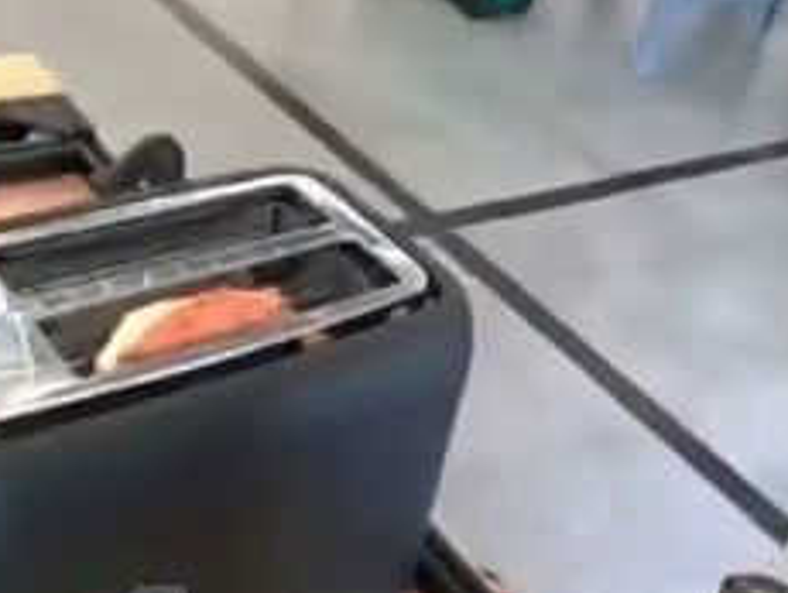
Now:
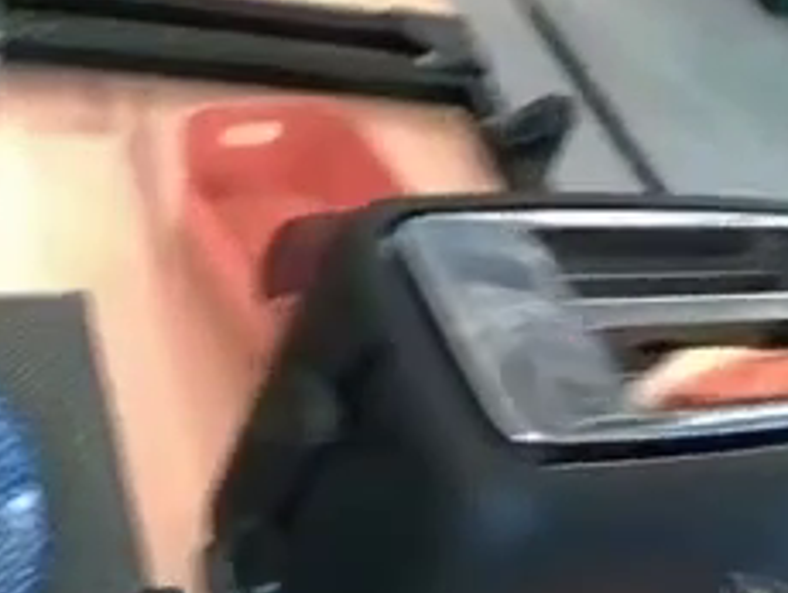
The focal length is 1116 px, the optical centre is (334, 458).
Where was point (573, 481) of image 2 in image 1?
[28, 452]
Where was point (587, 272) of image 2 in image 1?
[60, 275]
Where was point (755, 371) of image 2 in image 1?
[196, 315]
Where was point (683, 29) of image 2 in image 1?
[400, 53]
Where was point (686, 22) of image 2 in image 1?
[402, 46]
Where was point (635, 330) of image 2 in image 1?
[93, 310]
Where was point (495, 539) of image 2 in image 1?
out of view
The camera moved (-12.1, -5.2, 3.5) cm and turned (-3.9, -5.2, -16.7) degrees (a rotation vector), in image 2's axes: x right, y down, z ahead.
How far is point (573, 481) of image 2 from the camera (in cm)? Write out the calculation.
In image 1: (28, 452)
Lens distortion: small
Corrected for the turn = (28, 452) rotated by (3.9, 5.2, 16.7) degrees = (157, 306)
Parallax in x = 157 - 573 = -416 px
Pixels from centre = 157 - 334 = -177 px
Depth = (focal length * move right - pixels from centre * move ahead) / parallax = (1116 * (-12.1) - (-177) * 3.5) / (-416) = (-13503.6 - (-619.5)) / (-416) = -12884.1 / (-416) = 31.0 cm
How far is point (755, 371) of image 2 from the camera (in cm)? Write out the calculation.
In image 1: (196, 315)
Lens distortion: small
Corrected for the turn = (196, 315) rotated by (3.9, 5.2, 16.7) degrees = (354, 220)
Parallax in x = 354 - 755 = -401 px
Pixels from centre = 354 - 334 = 20 px
Depth = (focal length * move right - pixels from centre * move ahead) / parallax = (1116 * (-12.1) - 20 * 3.5) / (-401) = (-13503.6 - 70) / (-401) = -13573.6 / (-401) = 33.8 cm
